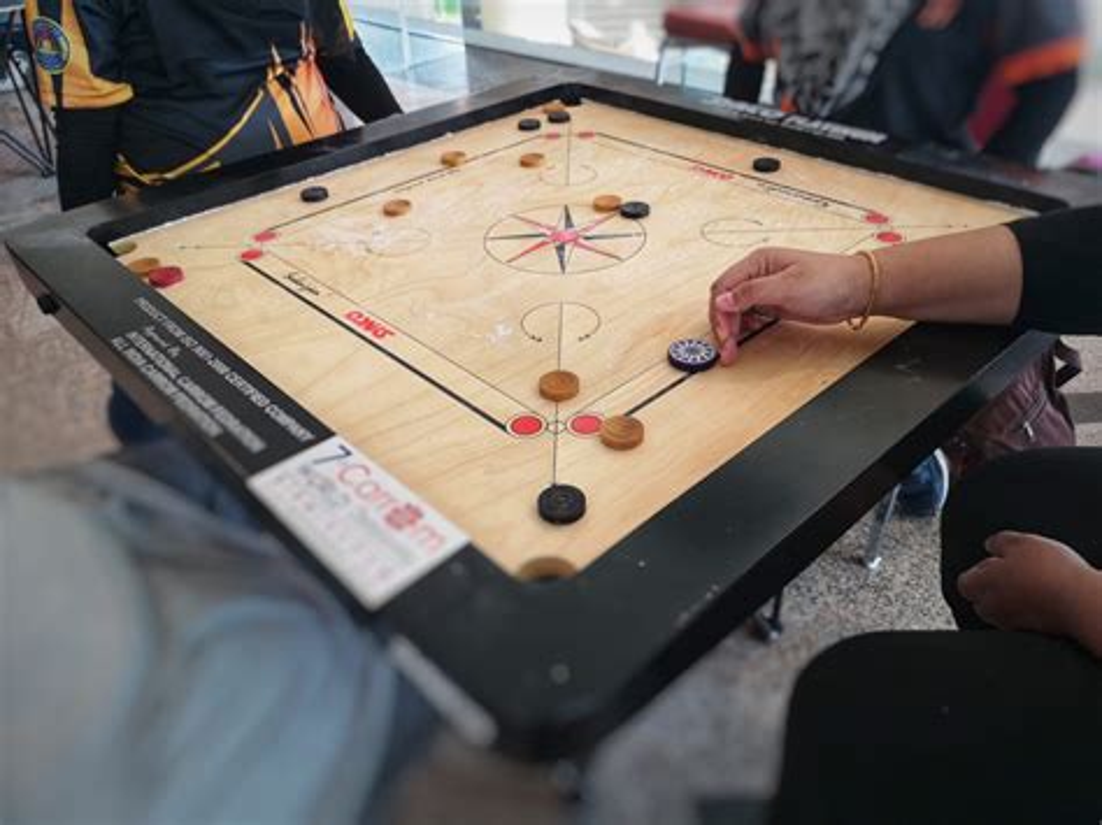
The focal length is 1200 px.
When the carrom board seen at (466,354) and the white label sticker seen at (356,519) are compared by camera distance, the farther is the carrom board.
